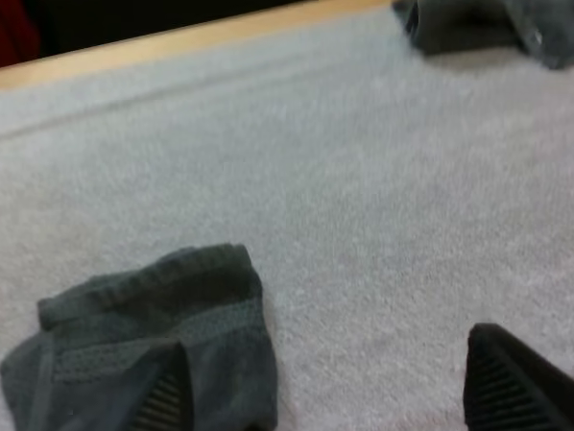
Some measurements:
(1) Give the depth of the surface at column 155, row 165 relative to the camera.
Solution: 47.1 cm.
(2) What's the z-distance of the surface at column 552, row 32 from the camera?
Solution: 55.3 cm.
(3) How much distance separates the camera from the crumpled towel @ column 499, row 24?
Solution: 55.0 cm.
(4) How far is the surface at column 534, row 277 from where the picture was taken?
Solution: 37.0 cm.
